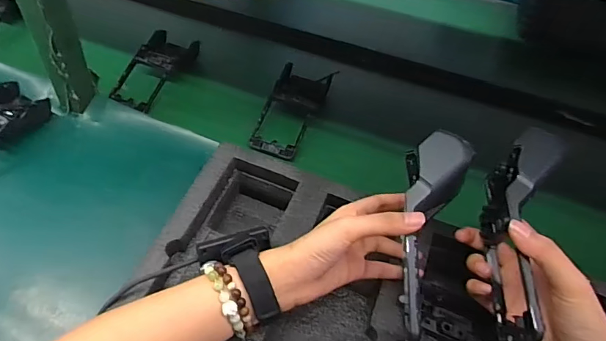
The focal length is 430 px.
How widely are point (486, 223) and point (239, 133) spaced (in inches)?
14.12

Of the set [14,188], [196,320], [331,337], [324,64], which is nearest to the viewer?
[196,320]

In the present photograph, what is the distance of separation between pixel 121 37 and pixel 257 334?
630 mm

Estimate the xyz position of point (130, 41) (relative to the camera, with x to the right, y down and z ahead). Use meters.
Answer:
(-0.323, -0.239, 0.764)

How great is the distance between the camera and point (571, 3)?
0.834 metres

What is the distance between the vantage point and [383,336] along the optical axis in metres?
0.390

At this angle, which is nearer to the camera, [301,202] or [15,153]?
[301,202]

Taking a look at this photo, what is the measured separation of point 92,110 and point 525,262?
578mm

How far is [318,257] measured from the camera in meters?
0.360

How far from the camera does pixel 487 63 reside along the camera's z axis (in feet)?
3.014

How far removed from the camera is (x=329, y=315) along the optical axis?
1.379 ft

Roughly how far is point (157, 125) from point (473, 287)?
1.519ft

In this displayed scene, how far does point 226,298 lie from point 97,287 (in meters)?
0.223

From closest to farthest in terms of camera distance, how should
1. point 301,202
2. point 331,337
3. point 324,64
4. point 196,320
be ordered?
1. point 196,320
2. point 331,337
3. point 301,202
4. point 324,64

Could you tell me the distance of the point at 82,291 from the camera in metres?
0.464

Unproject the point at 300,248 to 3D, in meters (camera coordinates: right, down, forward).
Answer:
(-0.004, 0.067, 0.363)

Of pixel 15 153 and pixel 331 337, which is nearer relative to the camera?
pixel 331 337

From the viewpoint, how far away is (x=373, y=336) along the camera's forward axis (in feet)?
1.293

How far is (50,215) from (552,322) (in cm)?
54.7

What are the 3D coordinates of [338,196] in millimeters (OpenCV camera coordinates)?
(35, 30, 471)

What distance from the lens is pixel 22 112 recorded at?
0.559 metres

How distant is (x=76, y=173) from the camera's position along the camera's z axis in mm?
559

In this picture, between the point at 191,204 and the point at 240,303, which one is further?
the point at 191,204
